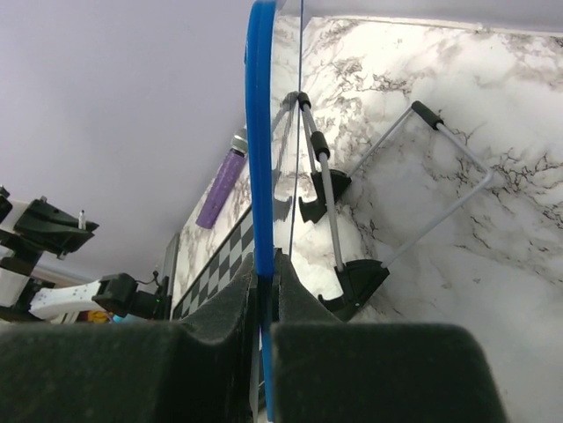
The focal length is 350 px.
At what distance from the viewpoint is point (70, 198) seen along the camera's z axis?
3.251ft

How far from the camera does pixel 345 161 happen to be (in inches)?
16.74

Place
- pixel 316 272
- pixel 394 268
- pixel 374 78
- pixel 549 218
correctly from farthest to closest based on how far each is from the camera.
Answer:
pixel 374 78, pixel 316 272, pixel 394 268, pixel 549 218

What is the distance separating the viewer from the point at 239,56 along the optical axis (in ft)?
2.892

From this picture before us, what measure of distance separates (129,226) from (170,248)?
0.461ft

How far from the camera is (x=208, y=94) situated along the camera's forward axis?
2.997 ft

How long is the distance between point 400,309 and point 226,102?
0.802m

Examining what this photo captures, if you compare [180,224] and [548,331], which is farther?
[180,224]

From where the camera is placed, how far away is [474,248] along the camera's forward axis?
234 millimetres

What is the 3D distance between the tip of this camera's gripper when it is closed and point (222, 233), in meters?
0.577

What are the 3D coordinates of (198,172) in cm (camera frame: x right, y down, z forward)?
(-25.1, -12.0, 101.4)

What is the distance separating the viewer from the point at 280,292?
0.097m

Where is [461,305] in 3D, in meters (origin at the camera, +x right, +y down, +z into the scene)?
(0.117, 0.060, 0.225)

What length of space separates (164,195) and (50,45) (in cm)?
45.4

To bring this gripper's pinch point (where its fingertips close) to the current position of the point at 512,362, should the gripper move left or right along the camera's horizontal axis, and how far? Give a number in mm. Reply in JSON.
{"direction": "right", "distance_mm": 132}

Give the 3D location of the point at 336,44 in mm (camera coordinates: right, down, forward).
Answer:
(95, -305, 622)

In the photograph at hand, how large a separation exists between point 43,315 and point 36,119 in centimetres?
48.9

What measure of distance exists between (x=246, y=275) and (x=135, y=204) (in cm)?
102.2

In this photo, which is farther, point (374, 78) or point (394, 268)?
point (374, 78)

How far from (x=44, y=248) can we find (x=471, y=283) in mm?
680

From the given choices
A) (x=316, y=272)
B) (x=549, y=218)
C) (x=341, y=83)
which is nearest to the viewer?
(x=549, y=218)

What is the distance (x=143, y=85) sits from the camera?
0.879 metres

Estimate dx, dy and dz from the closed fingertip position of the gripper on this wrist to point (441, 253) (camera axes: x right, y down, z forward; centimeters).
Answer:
(12.3, 1.0, 10.6)

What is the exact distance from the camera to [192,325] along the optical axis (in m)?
0.072

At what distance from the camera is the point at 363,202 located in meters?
0.360

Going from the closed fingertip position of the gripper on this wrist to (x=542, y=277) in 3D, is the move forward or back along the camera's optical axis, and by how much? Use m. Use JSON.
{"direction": "forward", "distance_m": 0.044}

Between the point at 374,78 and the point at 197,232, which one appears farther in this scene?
the point at 197,232
